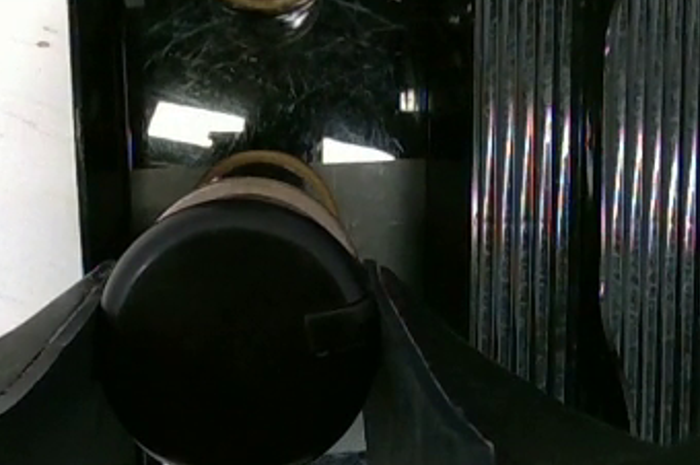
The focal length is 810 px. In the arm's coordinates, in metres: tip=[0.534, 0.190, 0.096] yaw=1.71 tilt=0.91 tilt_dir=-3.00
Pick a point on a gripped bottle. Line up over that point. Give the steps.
Gripped bottle: at (233, 338)
Where the gripper would land: (246, 285)
Gap right in the picture: about -0.001 m
Gap up in the picture: about -0.004 m
Picture right, in the arm's axes = (cos(yaw), sin(yaw)) = (cos(1.71), sin(1.71)) = (-0.139, 0.990)
Picture up, in the arm's axes = (-sin(yaw), cos(yaw)) = (-0.990, -0.139)
Move = gap right * picture right + gap up * picture up = -0.001 * (-0.139, 0.990) + (-0.004) * (-0.990, -0.139) = (0.004, 0.000) m
Goal = tip + move = (0.534, 0.190) + (0.004, 0.000) = (0.538, 0.190) m
Distance to move = sqrt(0.004^2 + 0.000^2) = 0.004 m
Lined up already (within 0.02 m)? 0.004 < 0.02, so yes
